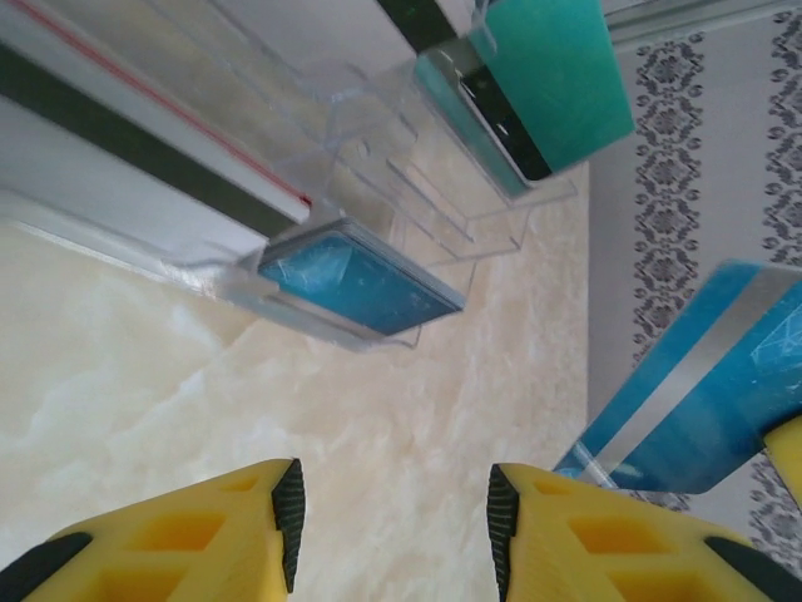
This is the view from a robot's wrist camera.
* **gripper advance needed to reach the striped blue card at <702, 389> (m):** 0.024
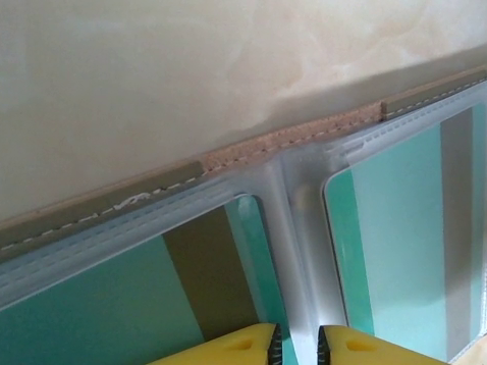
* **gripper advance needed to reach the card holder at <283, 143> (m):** 0.015
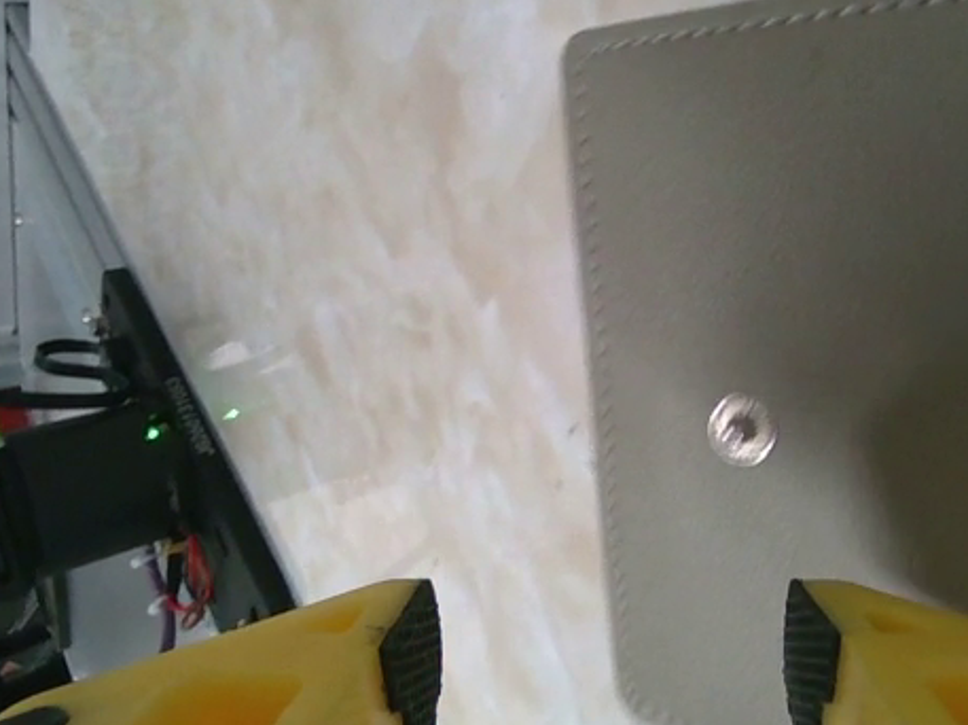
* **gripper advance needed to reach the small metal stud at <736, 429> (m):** 0.022
